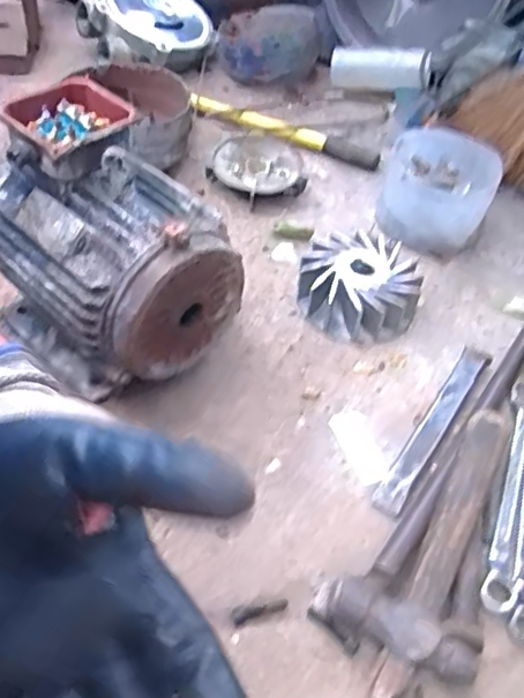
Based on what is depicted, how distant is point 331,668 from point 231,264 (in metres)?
0.367

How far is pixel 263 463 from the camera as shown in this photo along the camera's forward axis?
2.237 feet

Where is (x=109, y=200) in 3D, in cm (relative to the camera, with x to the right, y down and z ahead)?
(-14.5, -14.2, 63.6)

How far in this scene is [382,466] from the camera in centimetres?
69.0

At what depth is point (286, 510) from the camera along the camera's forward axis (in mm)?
649

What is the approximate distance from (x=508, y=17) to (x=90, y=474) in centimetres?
119.9

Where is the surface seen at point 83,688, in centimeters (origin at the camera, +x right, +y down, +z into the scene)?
(-7.0, 13.3, 27.0)

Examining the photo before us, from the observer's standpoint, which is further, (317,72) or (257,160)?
(317,72)

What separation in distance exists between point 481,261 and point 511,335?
134 millimetres

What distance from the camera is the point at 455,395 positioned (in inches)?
29.78

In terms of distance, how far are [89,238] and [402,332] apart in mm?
397

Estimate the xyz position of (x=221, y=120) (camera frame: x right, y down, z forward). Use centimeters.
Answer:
(-6.8, -37.8, 110.9)

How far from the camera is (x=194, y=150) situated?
1064mm

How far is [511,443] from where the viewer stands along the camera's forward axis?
0.705 meters

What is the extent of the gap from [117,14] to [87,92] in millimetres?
583

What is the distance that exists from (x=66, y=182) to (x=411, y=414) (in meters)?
0.426

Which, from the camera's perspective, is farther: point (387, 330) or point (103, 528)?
point (387, 330)

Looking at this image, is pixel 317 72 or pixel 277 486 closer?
pixel 277 486

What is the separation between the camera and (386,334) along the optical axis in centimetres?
80.5

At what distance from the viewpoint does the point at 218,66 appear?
1.232 metres

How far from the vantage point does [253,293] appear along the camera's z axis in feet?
2.761

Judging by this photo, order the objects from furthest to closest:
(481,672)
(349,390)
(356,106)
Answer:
(356,106)
(349,390)
(481,672)

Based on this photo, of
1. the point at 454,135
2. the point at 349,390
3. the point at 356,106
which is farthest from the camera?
the point at 356,106
